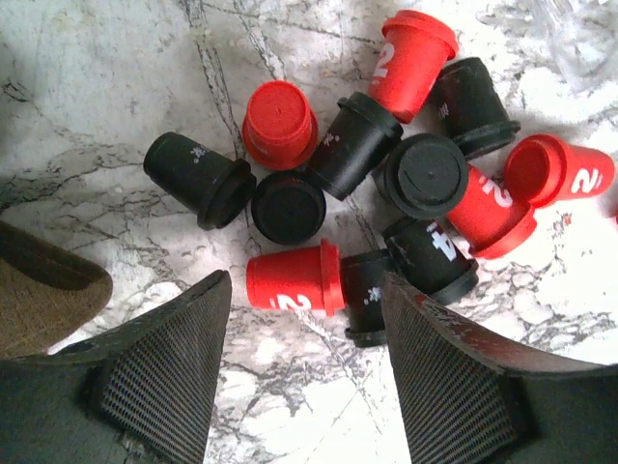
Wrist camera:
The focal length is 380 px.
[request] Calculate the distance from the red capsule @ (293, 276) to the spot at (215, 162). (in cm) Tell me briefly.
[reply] Taking depth into account, the red capsule @ (293, 276) and the spot at (215, 162) are 5.9 cm apart.
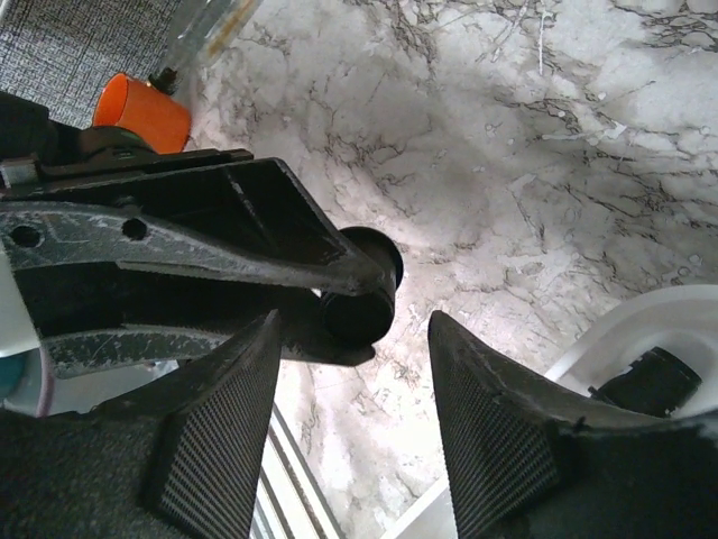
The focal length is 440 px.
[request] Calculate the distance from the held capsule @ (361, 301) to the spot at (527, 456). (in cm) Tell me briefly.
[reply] Taking depth into account, the held capsule @ (361, 301) and the spot at (527, 456) are 8.5 cm apart.
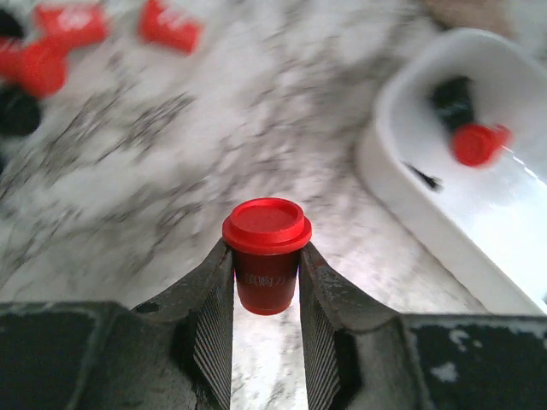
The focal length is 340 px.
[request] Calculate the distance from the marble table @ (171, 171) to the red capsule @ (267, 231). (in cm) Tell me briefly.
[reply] Taking depth into account, the marble table @ (171, 171) and the red capsule @ (267, 231) are 14.9 cm apart.
